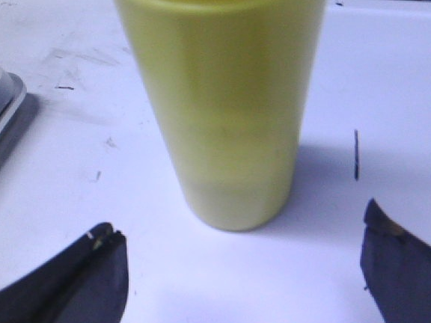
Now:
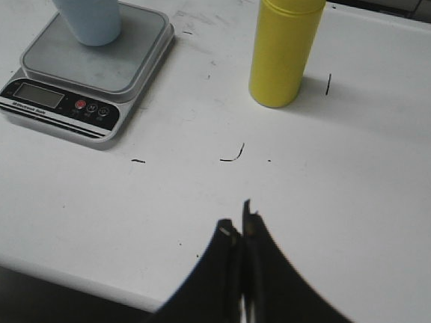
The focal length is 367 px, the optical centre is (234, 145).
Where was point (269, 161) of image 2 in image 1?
out of view
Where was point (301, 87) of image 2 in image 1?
[298, 173]
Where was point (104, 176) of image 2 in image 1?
out of view
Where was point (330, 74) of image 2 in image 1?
[356, 132]
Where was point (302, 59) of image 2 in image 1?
[287, 129]
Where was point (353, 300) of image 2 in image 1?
out of view
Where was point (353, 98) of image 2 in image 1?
[420, 181]
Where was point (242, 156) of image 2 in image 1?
out of view
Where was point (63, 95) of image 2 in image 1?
out of view
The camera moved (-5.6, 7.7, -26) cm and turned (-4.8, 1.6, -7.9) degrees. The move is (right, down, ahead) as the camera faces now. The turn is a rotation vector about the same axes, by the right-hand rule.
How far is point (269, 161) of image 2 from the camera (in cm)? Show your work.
Match in image 1: out of view, so can't triangulate
Depth by eye ~ 42.2 cm
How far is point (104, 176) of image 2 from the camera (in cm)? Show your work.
Match in image 1: out of view, so can't triangulate
Depth by eye ~ 40.0 cm
